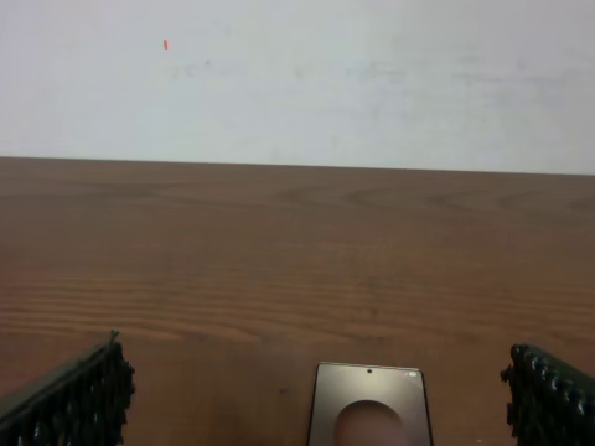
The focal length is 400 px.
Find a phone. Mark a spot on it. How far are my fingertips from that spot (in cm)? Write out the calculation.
Where the fingertips would meet: at (326, 366), depth ≈ 9.5 cm
Phone: at (370, 409), depth ≈ 26.4 cm
Forward = object depth − fingertip depth = 26.4 − 9.5 = 16.9 cm
Right of the fingertips ≈ 2.7 cm
Down from the fingertips ≈ 8.9 cm
Distance = √(forward² + right² + down²) = √(16.9² + 2.7² + 8.9²) = 19.3 cm
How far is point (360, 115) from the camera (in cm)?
58.7
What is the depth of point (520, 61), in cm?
55.6
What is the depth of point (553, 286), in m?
0.39
